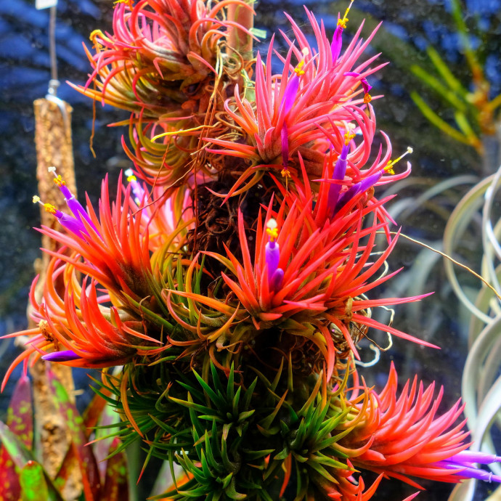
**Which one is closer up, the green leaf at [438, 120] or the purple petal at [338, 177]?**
the purple petal

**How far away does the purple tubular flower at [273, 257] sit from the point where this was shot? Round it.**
about 32 cm

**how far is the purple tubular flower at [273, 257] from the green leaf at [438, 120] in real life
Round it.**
about 35 cm

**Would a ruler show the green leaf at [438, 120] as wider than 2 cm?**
no

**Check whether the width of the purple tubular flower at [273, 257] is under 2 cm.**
yes

